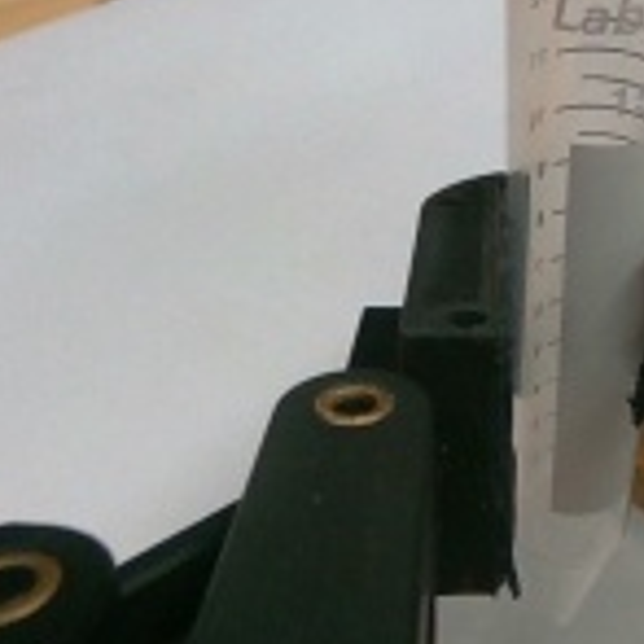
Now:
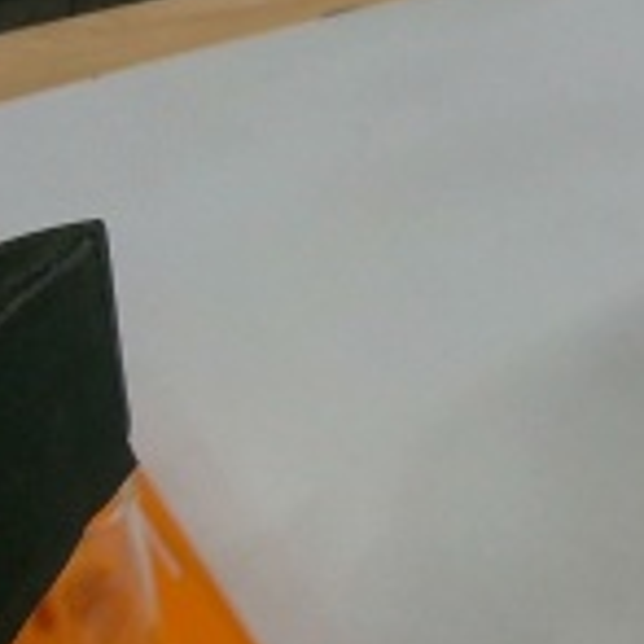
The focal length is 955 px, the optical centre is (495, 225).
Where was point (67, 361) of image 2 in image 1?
on the gripper
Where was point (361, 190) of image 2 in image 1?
[124, 225]
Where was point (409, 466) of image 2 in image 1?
hidden
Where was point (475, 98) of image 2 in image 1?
[266, 88]
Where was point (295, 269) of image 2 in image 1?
[38, 342]
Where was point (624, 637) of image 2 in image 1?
out of view
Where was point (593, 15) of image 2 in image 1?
out of view
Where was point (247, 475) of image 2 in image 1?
out of view
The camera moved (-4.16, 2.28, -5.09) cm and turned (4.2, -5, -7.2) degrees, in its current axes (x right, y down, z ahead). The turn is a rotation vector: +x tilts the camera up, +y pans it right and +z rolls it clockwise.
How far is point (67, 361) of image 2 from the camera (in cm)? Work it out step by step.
Match in image 1: it moves with the camera, so can't triangulate
Estimated depth ≈ 7.8 cm
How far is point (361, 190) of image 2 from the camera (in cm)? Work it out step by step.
Match in image 1: (124, 225)
Lens distortion: small
Corrected for the turn = (124, 225) rotated by (-4.2, 5, 7.2) degrees = (215, 254)
Parallax in x = 215 − 361 = -146 px
Pixels from centre = 215 − 495 = -280 px
Depth = (focal length × move right − pixels from centre × move ahead) / parallax = (955 × (-4.16) − (-280) × (-5.09)) / (-146) = (-3972.8 − 1425.2) / (-146) = -5398 / (-146) = 37.0 cm
